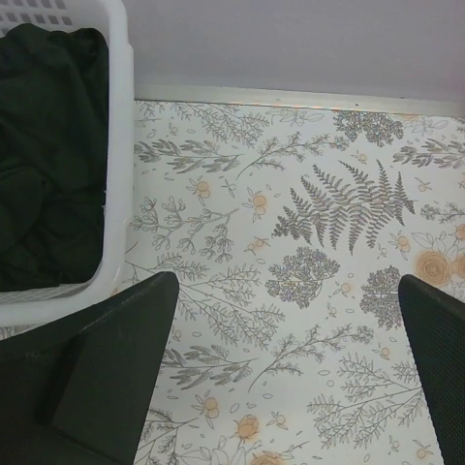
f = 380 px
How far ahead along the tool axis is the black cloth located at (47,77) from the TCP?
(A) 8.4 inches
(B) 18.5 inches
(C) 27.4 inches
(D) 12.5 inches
A
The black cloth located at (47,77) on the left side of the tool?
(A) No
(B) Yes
B
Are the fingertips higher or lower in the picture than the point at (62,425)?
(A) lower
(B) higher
B
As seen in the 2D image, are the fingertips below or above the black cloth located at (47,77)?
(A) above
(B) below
B
